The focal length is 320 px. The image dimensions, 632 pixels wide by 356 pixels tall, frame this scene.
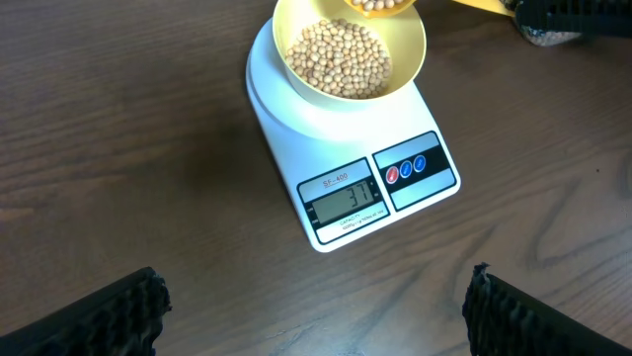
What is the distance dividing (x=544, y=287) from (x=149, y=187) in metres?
0.370

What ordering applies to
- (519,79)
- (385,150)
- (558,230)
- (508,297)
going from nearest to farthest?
(508,297) → (385,150) → (558,230) → (519,79)

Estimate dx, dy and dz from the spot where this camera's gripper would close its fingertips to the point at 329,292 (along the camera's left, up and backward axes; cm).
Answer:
(-0.9, -6.3, -17.6)

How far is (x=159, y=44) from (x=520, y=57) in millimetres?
389

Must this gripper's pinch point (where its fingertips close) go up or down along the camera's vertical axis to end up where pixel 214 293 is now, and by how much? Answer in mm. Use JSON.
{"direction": "down", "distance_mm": 60}

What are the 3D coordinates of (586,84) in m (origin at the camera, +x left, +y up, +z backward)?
(-0.307, 0.107, -0.365)

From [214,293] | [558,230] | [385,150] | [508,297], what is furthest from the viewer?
[558,230]

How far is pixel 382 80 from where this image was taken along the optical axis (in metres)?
0.280

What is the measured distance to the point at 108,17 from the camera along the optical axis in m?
0.310

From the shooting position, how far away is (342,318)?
0.268m

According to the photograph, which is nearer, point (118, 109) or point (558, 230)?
point (118, 109)

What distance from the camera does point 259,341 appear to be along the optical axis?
255 mm

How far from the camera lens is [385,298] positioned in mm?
276

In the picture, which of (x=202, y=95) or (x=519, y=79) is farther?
(x=519, y=79)

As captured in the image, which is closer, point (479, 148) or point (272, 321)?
point (272, 321)

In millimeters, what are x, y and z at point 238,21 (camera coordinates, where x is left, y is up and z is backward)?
(83, 160, -327)

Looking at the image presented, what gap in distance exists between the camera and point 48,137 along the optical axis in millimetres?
274

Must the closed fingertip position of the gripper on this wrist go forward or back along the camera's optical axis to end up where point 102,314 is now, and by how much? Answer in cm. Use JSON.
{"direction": "back", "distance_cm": 2.4}

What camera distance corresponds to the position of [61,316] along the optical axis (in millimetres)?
64

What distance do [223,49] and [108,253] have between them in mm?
211

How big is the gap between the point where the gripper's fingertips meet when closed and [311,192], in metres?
0.176

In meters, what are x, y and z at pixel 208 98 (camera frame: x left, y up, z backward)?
(0.104, 0.075, -0.302)

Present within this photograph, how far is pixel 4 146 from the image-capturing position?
0.879 feet

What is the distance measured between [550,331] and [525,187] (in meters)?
0.302

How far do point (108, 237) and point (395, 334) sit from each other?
252 mm

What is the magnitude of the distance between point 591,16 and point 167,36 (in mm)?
331

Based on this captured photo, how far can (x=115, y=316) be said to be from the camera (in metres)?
0.075
